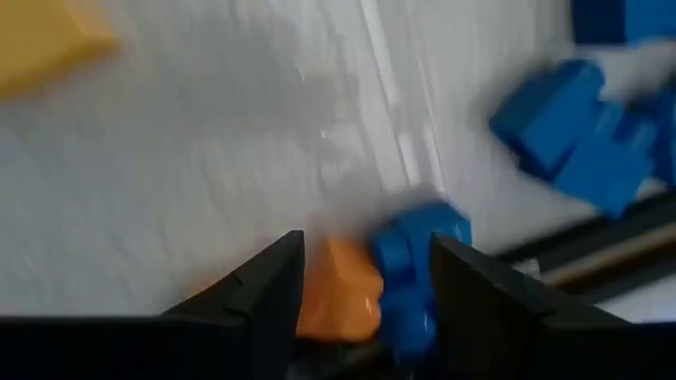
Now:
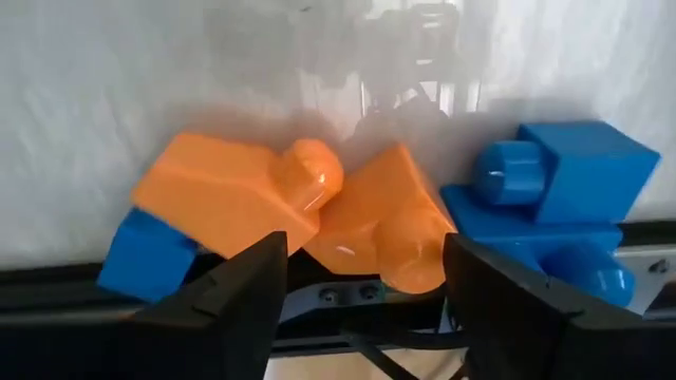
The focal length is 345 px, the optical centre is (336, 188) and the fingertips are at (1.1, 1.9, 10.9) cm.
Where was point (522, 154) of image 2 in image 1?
[393, 239]
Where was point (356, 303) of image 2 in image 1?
[322, 374]
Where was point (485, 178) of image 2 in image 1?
[377, 260]
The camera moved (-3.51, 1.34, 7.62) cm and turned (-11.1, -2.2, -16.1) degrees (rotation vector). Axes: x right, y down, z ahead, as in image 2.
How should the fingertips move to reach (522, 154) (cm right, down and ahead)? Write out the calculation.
In image 1: (393, 239)
Lens distortion: small
With the camera's turn undone = (393, 239) rotated by (11.1, 2.2, 16.1) degrees = (399, 188)
Shift in x = 399 - 522 = -123 px
Pixels from centre = 399 - 336 = 63 px
Depth = (focal length * move right - pixels from centre * move ahead) / shift = (345 * (-3.51) - 63 * 7.62) / (-123) = (-1210.95 - 480.06) / (-123) = -1691.01 / (-123) = 13.7 cm
Right of the camera = (x - centre x) * depth / focal length = (522 - 336) * 13.7 / 345 = 7.4 cm
Down from the camera = (y - centre y) * depth / focal length = (154 - 188) * 13.7 / 345 = -1.4 cm
Offset = (right, down, depth) - fingertips = (7.4, -1.4, 13.7) - (1.1, 1.9, 10.9) = (6.3, -3.3, 2.8) cm
Is that point where the fingertips would close? no
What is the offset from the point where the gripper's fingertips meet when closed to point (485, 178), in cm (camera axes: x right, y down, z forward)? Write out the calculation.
In image 1: (377, 260)
Lens distortion: small
With the camera's turn undone = (377, 260) rotated by (11.1, 2.2, 16.1) degrees = (377, 203)
Shift in x = 377 - 485 = -108 px
Pixels from centre = 377 - 336 = 41 px
Depth = (focal length * move right - pixels from centre * move ahead) / shift = (345 * (-3.51) - 41 * 7.62) / (-108) = (-1210.95 - 312.42) / (-108) = -1523.37 / (-108) = 14.1 cm
Right of the camera = (x - centre x) * depth / focal length = (485 - 336) * 14.1 / 345 = 6.1 cm
Down from the camera = (y - centre y) * depth / focal length = (178 - 188) * 14.1 / 345 = -0.4 cm
Offset = (right, down, depth) - fingertips = (6.1, -0.4, 14.1) - (1.1, 1.9, 10.9) = (5.0, -2.3, 3.2) cm
Is that point where the fingertips would close? no
